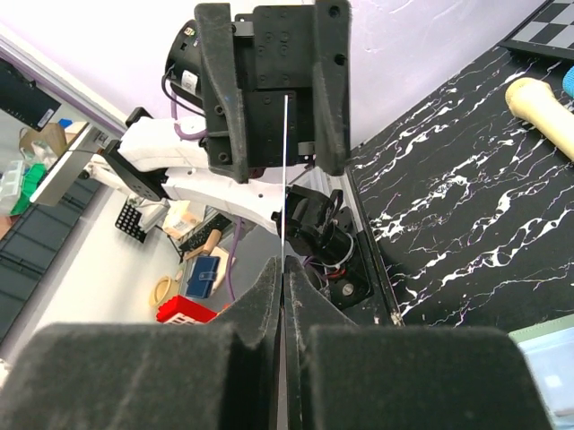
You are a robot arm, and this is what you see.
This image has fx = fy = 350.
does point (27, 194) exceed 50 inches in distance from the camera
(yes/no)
yes
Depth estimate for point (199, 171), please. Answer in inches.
Approximately 20.8 inches.
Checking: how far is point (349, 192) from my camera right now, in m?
Approximately 0.675 meters.
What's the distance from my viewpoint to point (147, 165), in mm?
That's 489 millimeters.
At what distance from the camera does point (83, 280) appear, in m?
About 2.299 meters from the camera.
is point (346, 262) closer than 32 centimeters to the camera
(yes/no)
no
